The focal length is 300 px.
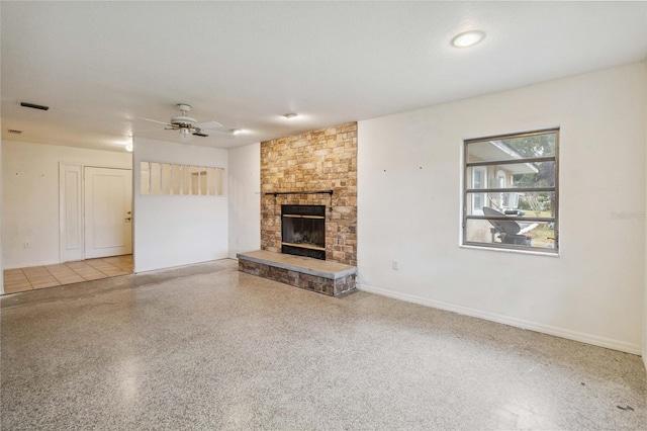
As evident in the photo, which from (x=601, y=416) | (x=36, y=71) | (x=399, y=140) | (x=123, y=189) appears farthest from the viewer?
(x=123, y=189)

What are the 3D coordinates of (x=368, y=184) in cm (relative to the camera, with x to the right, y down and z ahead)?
(68, -47, 454)

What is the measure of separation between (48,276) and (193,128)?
4.21 metres

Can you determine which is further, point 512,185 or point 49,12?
point 512,185

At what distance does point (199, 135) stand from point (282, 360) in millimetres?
4369

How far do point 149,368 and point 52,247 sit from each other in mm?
6083

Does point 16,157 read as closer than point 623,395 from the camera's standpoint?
No

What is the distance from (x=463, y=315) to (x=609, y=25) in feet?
9.72

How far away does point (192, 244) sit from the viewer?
6633 mm

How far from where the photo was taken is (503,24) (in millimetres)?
2096

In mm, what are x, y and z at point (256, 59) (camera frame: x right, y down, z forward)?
(-583, -1354, 2598)

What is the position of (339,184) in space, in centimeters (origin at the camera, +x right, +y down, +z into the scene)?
(26, -51, 492)

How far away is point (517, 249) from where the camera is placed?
3.33 metres

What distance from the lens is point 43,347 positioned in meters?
2.78

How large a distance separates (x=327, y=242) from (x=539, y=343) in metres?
3.11

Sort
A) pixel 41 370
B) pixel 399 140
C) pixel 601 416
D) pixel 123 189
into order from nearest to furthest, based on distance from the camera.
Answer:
pixel 601 416
pixel 41 370
pixel 399 140
pixel 123 189

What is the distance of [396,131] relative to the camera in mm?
4207

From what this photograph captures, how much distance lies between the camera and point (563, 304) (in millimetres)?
3004

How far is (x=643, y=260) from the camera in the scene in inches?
104

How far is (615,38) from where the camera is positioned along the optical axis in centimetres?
228

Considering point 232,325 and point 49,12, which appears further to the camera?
point 232,325

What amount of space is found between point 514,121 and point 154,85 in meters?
3.89

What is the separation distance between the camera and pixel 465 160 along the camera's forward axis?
3.71 meters
